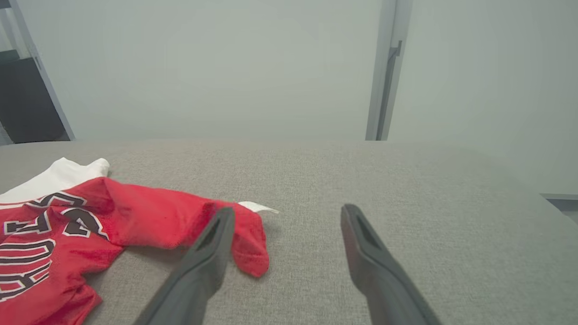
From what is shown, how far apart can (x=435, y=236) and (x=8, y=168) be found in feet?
2.028

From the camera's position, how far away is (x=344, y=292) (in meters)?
0.203

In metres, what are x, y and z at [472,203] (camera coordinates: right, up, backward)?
(0.216, -0.048, -0.310)

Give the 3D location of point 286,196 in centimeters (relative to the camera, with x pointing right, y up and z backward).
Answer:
(-0.3, -4.0, -31.1)

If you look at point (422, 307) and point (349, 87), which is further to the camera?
point (349, 87)

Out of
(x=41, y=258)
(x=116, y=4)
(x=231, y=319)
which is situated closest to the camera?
(x=231, y=319)

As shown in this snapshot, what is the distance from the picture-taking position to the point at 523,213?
29.4 cm

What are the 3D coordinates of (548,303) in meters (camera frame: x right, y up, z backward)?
(0.207, -0.111, -0.195)

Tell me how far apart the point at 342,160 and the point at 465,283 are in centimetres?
23.2

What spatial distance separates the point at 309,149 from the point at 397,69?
42.8 cm

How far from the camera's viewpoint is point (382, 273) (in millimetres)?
72

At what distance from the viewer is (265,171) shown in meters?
0.370

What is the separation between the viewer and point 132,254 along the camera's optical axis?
0.233m

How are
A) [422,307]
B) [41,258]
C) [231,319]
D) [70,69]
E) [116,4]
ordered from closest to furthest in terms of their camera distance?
[422,307] < [231,319] < [41,258] < [116,4] < [70,69]

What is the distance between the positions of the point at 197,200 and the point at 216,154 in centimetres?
18.2

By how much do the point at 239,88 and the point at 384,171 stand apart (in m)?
0.531

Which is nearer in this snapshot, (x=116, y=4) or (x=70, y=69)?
(x=116, y=4)

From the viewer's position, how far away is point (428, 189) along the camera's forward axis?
0.333 metres

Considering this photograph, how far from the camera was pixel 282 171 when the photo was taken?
14.45 inches

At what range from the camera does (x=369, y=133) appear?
80.1cm

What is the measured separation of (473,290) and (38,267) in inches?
14.66

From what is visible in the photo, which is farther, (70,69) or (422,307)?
(70,69)

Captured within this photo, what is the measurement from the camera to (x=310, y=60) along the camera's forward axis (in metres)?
0.727
